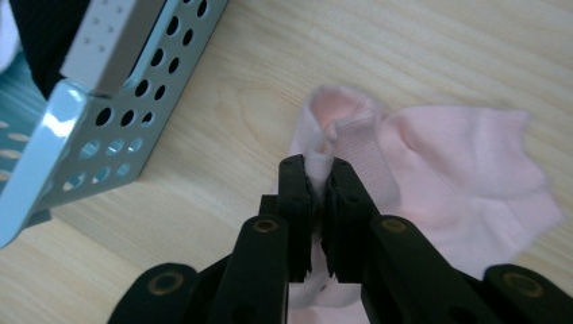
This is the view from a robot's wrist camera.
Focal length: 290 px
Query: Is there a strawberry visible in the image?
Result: No, there is no strawberry visible in the image.
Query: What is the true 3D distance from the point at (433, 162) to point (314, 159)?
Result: roughly 0.079 meters
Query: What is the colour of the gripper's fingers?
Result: Black
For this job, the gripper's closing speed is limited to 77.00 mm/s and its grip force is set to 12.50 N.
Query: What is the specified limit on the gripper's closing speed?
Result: The gripper's closing speed is limited to 77.00 mm/s.
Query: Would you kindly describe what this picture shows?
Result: A black gripper is grasping soft pink fabric on a pale wood-grain surface, beside a light blue perforated basket containing dark fabric.
